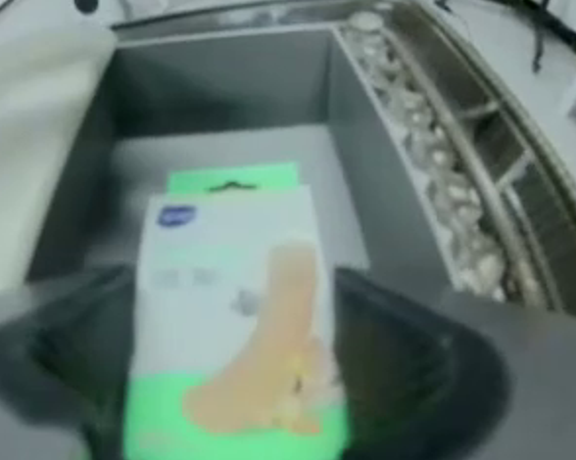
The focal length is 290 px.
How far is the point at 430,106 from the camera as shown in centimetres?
19.6

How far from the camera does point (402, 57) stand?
217 millimetres

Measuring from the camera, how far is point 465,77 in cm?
20.1

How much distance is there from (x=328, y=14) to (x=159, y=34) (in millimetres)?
178

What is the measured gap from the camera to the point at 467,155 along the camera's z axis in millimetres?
182

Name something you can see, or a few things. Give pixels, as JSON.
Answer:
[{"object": "small green-and-white package", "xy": [238, 320]}, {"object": "grey open container", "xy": [218, 96]}]

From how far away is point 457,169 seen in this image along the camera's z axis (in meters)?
0.18

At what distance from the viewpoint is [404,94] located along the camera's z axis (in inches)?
7.87

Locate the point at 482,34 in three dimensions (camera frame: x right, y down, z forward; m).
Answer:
(1.084, -0.911, 1.227)

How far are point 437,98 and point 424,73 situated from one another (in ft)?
0.10

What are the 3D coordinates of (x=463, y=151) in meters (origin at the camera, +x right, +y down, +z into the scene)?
(0.116, -0.044, 0.183)

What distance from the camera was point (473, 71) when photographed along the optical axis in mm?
197

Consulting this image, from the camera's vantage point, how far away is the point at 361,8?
24.3cm
